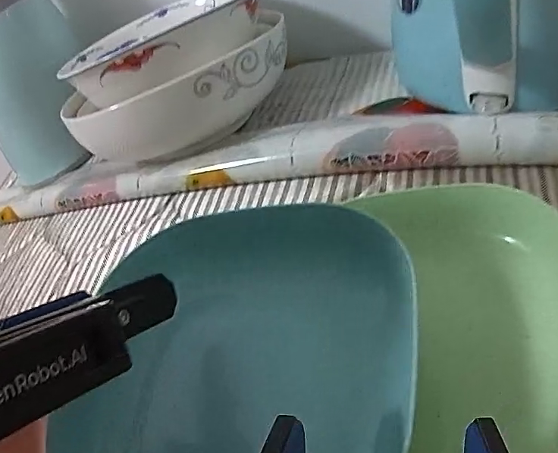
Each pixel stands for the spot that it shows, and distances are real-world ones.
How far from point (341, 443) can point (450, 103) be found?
0.23 meters

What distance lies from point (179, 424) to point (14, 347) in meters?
0.09

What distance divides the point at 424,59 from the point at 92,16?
37.5cm

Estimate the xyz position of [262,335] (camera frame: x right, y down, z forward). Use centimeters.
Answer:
(-0.7, 4.3, 18.3)

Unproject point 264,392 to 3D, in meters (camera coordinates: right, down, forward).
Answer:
(-0.007, 0.061, 0.167)

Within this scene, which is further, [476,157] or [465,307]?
[476,157]

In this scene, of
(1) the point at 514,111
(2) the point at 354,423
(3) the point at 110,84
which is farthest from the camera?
(3) the point at 110,84

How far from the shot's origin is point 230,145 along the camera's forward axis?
1.073 ft

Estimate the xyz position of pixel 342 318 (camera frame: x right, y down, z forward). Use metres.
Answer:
(0.023, 0.033, 0.166)

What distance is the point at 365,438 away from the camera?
0.13m

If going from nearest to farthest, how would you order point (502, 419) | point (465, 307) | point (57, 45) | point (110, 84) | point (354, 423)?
point (354, 423)
point (502, 419)
point (465, 307)
point (110, 84)
point (57, 45)

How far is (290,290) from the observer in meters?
0.19

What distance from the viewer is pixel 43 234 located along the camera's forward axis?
390mm

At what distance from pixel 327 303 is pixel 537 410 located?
96 millimetres

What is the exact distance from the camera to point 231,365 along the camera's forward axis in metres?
0.18

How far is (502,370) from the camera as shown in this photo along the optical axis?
172 millimetres

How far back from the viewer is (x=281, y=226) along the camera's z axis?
0.19 m

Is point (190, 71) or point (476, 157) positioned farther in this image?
point (190, 71)

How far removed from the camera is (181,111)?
0.995ft

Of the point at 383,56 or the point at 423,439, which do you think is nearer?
the point at 423,439

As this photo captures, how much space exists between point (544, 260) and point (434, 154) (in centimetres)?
9.6

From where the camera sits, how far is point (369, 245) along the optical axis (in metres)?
0.17

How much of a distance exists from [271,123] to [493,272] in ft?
0.74
